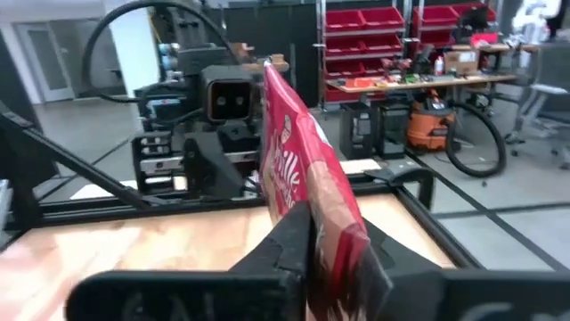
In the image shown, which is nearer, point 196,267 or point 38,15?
point 196,267

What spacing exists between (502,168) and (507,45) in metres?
1.38

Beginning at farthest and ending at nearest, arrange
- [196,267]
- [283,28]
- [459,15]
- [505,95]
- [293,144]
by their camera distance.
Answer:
[283,28], [459,15], [505,95], [196,267], [293,144]

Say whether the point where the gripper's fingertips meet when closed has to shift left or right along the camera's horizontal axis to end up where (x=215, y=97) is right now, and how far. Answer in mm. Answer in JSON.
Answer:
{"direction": "left", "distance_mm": 80}

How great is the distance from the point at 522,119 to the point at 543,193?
990mm

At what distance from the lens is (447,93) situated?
9.724 feet

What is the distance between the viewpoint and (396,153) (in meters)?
2.85

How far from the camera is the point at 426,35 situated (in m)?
3.69

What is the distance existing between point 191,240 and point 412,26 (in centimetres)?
421.9

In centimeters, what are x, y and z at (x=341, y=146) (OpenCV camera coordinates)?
(58.3, -16.6, 305.3)

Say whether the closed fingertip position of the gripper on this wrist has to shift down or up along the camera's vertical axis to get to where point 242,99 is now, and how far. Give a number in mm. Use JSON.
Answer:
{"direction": "up", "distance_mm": 82}

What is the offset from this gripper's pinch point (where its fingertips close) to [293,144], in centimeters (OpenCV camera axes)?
(-0.8, -2.6, 0.9)

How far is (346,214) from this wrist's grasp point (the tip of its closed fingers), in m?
0.03

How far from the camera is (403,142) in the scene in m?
2.89

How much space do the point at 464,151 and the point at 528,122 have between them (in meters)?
0.59

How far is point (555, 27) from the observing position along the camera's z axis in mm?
2648

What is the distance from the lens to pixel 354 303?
70mm

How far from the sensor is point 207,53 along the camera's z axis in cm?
32.7

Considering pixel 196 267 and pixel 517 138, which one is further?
pixel 517 138

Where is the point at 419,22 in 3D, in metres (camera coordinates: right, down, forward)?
(1.703, -1.793, 3.663)

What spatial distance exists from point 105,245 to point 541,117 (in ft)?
11.04

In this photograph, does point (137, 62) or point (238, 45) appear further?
point (137, 62)

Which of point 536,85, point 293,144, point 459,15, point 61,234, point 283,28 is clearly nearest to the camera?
point 293,144

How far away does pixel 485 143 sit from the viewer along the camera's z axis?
2950 millimetres

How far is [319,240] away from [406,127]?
3.00 metres

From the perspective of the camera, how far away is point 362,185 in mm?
591

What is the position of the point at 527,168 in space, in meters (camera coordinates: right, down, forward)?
(2.092, 0.049, 2.465)
